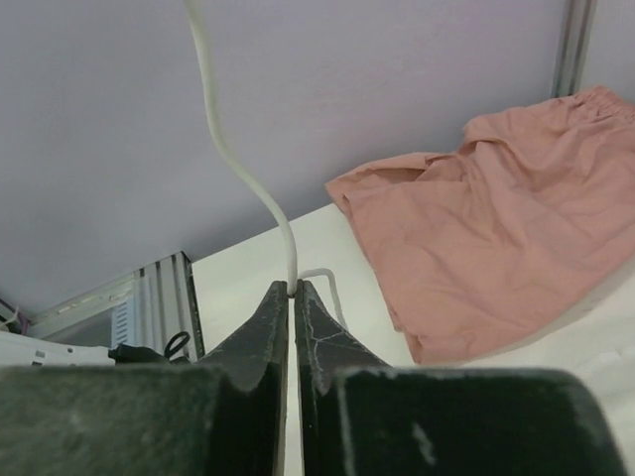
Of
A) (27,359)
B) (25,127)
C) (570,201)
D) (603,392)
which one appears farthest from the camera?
(570,201)

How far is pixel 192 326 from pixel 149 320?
8.2cm

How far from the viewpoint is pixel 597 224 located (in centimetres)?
54.1

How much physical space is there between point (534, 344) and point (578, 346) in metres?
0.042

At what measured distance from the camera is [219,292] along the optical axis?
2.121ft

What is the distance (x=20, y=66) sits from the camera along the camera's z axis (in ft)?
1.576

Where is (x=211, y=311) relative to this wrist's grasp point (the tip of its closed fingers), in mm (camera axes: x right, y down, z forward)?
(-147, 92, 476)

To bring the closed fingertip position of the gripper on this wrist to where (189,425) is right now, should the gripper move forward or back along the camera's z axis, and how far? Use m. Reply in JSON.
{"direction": "back", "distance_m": 0.118}

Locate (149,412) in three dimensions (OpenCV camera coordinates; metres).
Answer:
(-0.013, 0.013, 0.031)

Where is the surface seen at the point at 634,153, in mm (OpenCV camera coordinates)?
(426, -114, 596)

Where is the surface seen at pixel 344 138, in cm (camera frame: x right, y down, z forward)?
(4.3, -16.1, 69.5)

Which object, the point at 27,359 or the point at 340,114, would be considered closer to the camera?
the point at 27,359

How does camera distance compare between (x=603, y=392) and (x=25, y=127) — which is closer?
(x=603, y=392)

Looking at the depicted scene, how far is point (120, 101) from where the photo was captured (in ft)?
1.782

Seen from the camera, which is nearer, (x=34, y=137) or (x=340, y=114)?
(x=34, y=137)

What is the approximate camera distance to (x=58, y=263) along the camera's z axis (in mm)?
665

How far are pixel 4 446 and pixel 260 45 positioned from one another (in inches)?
23.44

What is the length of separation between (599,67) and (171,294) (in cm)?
76.9

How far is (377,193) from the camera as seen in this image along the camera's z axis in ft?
2.113

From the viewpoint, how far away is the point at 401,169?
2.253 ft

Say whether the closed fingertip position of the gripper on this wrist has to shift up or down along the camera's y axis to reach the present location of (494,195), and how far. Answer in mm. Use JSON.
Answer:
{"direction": "up", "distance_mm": 72}

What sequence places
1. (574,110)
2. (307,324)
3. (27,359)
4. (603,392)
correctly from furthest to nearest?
(574,110) > (603,392) > (27,359) > (307,324)

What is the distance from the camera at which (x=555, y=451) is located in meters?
0.031

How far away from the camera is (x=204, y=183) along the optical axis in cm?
66.5

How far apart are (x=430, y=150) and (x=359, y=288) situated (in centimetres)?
32.0

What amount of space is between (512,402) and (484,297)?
52.1 centimetres

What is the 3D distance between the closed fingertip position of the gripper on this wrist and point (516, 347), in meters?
0.418
